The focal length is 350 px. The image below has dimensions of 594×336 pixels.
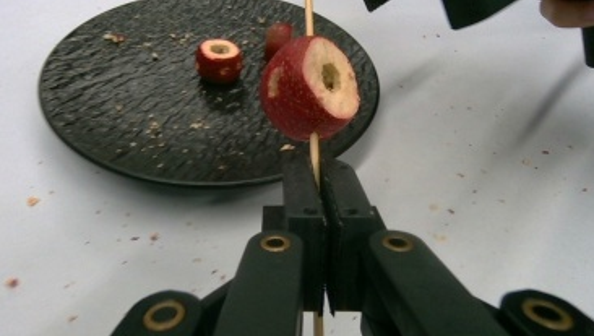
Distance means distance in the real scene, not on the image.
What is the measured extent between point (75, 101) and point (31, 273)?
95mm

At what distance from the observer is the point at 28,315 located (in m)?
0.133

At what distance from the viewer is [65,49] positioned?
0.707 feet

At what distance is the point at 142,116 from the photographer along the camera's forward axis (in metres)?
0.198

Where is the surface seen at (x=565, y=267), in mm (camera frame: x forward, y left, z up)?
(182, -134, -50)

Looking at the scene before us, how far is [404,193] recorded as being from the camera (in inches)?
7.91

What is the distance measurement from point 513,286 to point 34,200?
236 mm

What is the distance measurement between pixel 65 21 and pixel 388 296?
329 mm

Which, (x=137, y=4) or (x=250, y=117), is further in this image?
(x=137, y=4)

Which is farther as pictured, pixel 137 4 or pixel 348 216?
pixel 137 4

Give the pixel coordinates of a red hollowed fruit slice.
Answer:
(309, 86)

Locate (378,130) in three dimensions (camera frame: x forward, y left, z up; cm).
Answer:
(23.4, -5.3, 2.5)

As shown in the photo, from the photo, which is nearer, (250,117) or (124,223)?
(124,223)

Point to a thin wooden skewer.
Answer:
(309, 5)

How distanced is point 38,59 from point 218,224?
0.632 ft

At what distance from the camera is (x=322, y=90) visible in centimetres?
8.5

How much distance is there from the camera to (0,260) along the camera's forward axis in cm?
14.6

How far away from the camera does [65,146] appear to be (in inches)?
7.54

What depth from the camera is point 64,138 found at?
16.6cm
